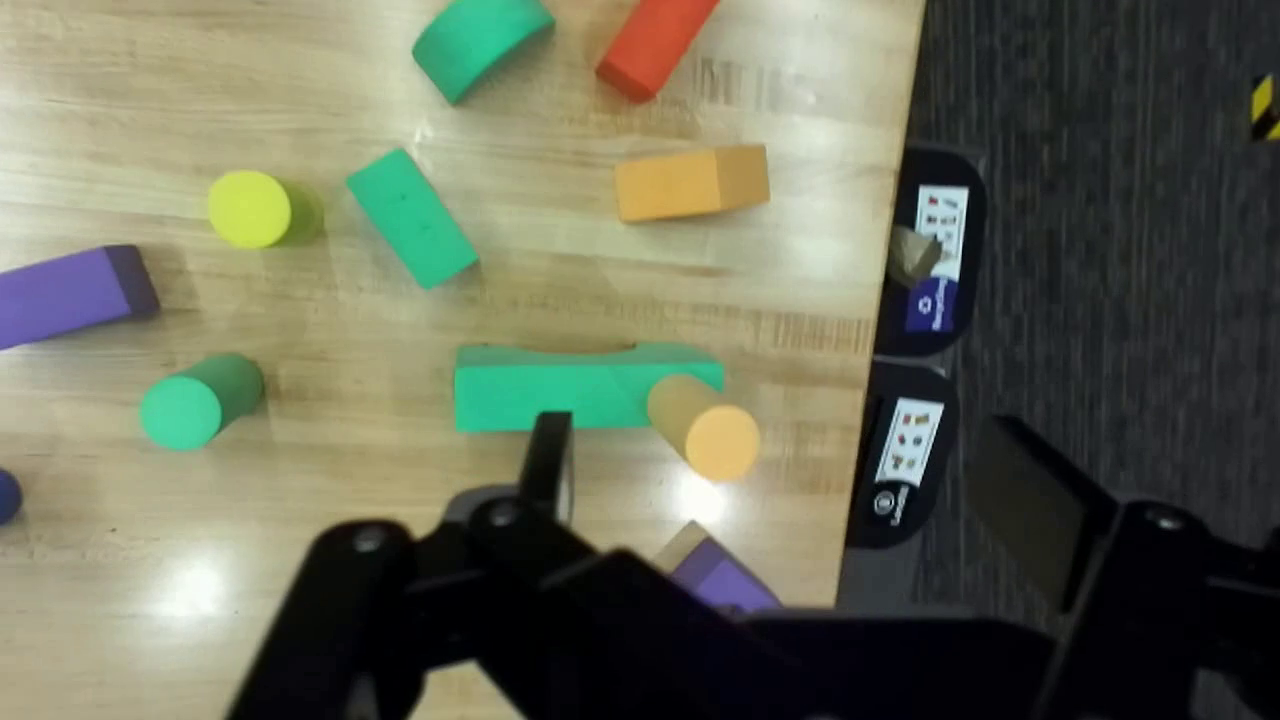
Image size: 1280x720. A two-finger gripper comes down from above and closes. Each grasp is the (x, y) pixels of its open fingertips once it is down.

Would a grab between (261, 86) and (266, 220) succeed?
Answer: No

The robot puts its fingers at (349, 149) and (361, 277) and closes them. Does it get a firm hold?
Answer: No

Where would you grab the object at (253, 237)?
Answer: [[198, 218], [340, 212]]

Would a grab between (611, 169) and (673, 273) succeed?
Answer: No

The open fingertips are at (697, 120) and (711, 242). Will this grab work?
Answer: Yes

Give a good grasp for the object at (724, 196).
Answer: [[699, 135], [709, 228]]

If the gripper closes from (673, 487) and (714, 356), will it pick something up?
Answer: Yes

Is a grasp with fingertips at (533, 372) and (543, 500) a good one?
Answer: No

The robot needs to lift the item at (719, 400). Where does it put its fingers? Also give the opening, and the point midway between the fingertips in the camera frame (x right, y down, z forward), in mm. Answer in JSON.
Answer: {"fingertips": [[568, 320], [577, 450]], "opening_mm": 79, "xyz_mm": [-40, 16, 433]}

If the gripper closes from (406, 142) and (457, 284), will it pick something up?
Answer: Yes

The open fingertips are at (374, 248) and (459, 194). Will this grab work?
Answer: Yes

